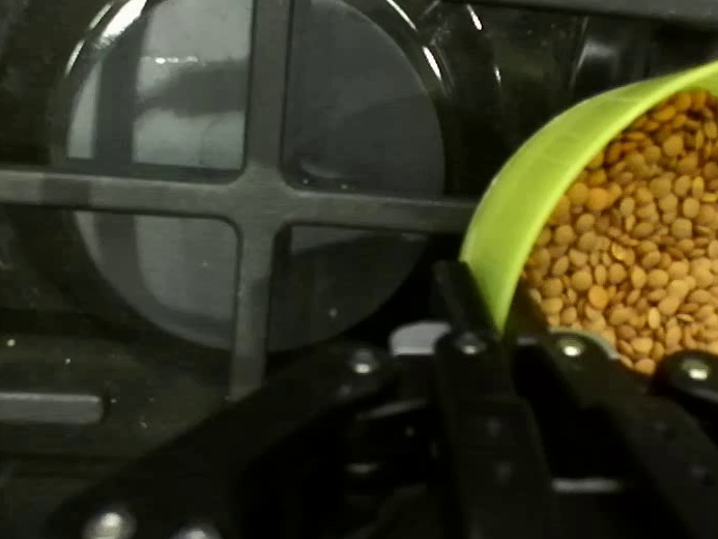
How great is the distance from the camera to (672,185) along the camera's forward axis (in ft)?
0.64

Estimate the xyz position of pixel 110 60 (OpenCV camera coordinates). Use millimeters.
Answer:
(-69, -58, 209)

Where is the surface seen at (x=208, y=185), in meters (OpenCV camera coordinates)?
(-0.038, -0.022, 0.193)

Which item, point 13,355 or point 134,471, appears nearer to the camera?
point 134,471

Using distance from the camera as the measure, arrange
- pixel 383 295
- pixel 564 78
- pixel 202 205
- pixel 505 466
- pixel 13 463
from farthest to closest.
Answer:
pixel 13 463 → pixel 564 78 → pixel 383 295 → pixel 202 205 → pixel 505 466

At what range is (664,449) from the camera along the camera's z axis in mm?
96

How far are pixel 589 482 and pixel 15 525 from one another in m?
0.26

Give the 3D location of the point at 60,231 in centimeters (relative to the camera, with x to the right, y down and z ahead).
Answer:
(-10.3, -1.3, 26.1)

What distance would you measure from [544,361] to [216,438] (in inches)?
2.22

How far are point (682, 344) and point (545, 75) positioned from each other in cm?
10.4

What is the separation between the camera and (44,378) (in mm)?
277

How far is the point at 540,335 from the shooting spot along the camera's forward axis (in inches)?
5.31

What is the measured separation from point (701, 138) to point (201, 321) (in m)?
0.15

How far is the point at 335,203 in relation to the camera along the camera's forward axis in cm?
19.7

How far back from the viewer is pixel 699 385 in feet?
0.39

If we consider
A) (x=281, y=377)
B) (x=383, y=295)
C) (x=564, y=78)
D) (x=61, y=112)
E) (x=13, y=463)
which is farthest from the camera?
(x=13, y=463)

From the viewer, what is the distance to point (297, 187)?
195mm

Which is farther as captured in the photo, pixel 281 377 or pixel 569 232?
pixel 569 232

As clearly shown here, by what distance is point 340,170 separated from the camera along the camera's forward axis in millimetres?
221

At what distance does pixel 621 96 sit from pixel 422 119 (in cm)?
7.0

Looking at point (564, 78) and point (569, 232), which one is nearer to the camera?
point (569, 232)

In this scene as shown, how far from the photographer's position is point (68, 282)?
0.27 meters

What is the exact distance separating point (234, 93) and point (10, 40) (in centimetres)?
8.5
